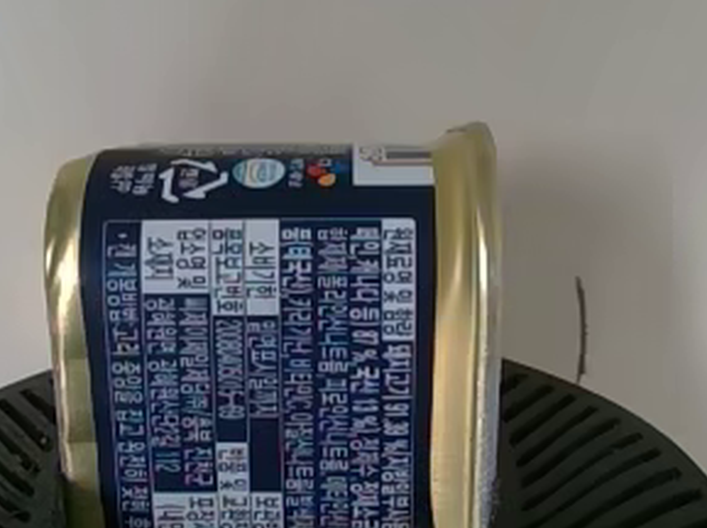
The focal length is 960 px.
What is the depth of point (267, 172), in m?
0.097
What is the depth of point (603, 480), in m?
0.102
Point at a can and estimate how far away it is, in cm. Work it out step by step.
Location: (275, 309)
Endpoints: (64, 480), (492, 480)
Span in the image = 492 − 64 = 428 px
Physical span ≈ 4.5 cm
Distance from the camera = focal length × physical span / span in the image = 960 × 4.5 / 428 = 10.1 cm
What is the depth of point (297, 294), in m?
0.097
